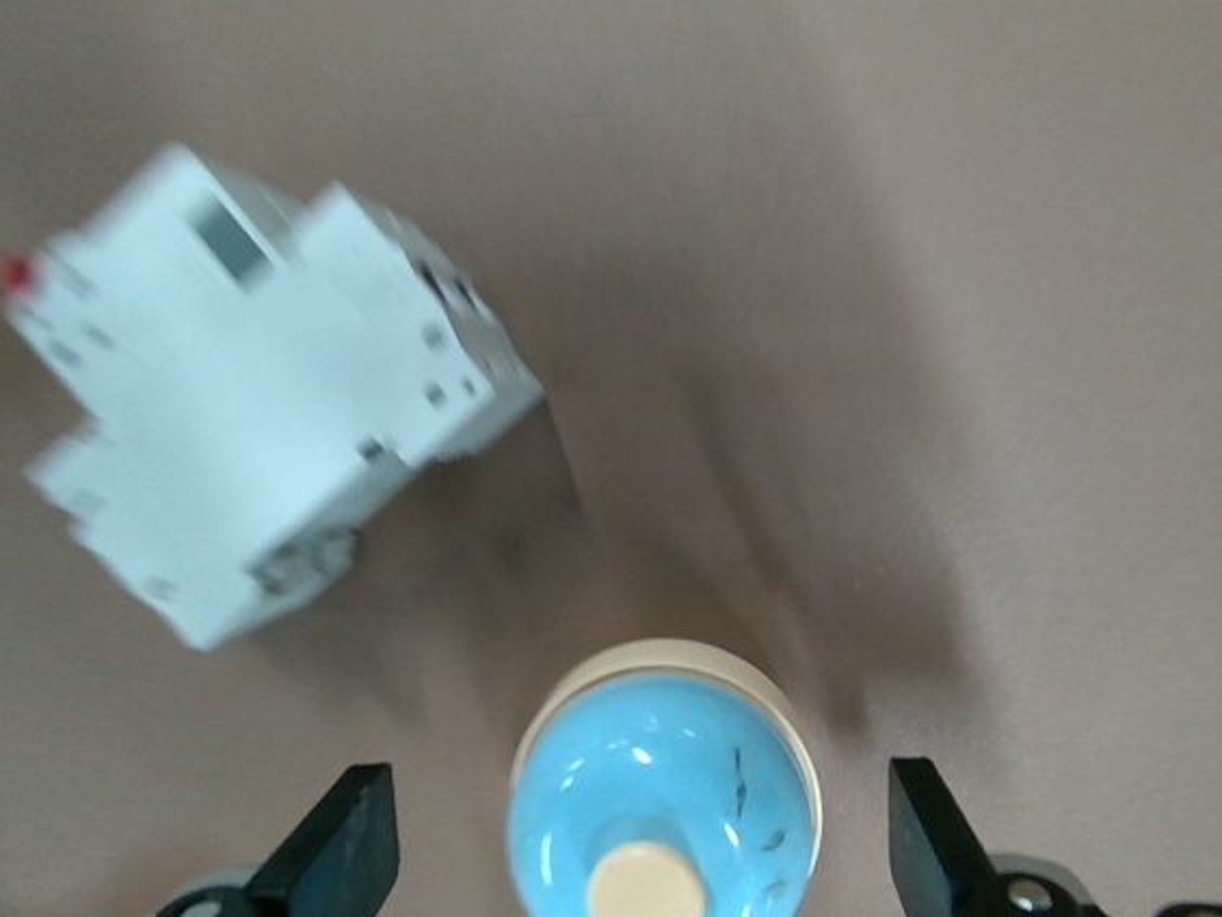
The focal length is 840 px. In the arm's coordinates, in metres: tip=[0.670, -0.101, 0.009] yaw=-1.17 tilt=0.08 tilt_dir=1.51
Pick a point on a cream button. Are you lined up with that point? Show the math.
Cream button: at (645, 905)
Going straight down, the gripper lands at: (641, 775)
Offset right in the image ≈ 0.005 m
Offset up in the image ≈ -0.010 m
Image right, in the arm's axes = (cos(yaw), sin(yaw)) = (cos(-1.17), sin(-1.17)) = (0.390, -0.921)
Image up, in the arm's axes = (-sin(yaw), cos(yaw)) = (0.921, 0.390)
Move = offset right · image right + offset up · image up = 0.005 · (0.390, -0.921) + (-0.010) · (0.921, 0.390) = (-0.007, -0.009) m
Goal = tip + move = (0.670, -0.101) + (-0.007, -0.009) = (0.663, -0.110) m
Length of the move = √((-0.007)² + (-0.009)²) = 0.011 m
Lined up (within 0.02 m)? 0.011 < 0.02, so yes
